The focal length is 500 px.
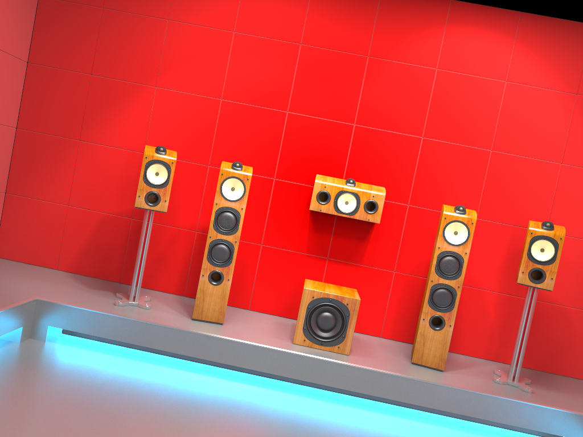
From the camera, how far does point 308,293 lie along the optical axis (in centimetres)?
313

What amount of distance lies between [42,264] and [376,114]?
2761 millimetres

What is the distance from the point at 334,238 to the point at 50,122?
2.31 metres

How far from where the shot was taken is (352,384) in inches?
116

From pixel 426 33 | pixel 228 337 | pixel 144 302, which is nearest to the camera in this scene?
pixel 228 337

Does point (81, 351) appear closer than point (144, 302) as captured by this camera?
Yes

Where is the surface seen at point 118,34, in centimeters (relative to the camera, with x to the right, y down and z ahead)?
(-129, -137, 375)

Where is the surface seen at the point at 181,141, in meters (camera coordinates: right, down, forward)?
(-0.82, -0.57, 3.76)

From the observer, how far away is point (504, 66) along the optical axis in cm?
361

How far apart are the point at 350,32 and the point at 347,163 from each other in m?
0.94

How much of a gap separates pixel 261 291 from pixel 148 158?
4.19 feet

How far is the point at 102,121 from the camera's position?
3784 millimetres

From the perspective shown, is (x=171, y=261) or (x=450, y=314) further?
(x=171, y=261)

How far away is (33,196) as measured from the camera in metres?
3.84

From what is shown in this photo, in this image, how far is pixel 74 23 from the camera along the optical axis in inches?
148

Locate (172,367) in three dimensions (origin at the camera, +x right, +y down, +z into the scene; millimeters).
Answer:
(-718, 900, 3052)

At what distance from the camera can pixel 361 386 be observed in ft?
9.70

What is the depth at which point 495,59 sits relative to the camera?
3.61 meters

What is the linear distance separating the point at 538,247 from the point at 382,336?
1251 mm

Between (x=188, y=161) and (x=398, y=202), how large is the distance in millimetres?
1582

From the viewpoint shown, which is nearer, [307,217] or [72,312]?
[72,312]

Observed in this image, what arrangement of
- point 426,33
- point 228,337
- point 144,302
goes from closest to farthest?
point 228,337, point 144,302, point 426,33

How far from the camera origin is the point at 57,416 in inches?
87.9
